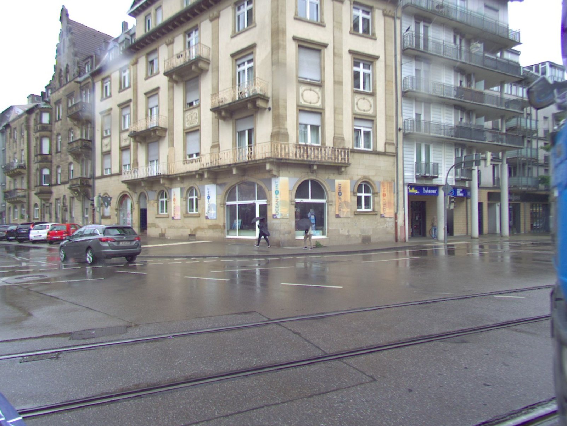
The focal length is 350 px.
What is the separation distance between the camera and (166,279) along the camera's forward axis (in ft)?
85.0

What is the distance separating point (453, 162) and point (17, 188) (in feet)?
175

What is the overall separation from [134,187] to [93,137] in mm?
9559

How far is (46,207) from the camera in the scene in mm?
41704

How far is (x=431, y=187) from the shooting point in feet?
83.7

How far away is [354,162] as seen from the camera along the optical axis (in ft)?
71.5

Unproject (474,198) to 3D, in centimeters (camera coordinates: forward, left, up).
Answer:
(2772, -1456, 104)

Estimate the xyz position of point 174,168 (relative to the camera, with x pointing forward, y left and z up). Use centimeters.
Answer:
(2527, 791, 312)

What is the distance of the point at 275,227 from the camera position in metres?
19.6

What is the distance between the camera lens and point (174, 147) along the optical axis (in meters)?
25.6

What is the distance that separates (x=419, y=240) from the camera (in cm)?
2664

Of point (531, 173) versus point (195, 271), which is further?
point (531, 173)

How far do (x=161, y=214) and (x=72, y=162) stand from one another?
17.2 meters

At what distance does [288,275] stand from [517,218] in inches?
1161

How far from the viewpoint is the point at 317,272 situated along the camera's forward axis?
67.6 ft

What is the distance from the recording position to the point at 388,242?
74.9ft

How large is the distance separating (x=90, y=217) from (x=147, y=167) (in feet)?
35.8

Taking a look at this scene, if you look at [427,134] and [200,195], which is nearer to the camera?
[200,195]

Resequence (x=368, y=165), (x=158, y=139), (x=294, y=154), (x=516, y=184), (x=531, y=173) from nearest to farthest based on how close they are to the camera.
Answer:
(x=294, y=154), (x=368, y=165), (x=158, y=139), (x=516, y=184), (x=531, y=173)

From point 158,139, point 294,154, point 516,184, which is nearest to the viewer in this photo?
point 294,154

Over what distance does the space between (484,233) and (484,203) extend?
8.95 ft

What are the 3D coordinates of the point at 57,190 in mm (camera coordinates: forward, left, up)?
(39324, 25919, 2488)

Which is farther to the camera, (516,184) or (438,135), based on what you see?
(516,184)
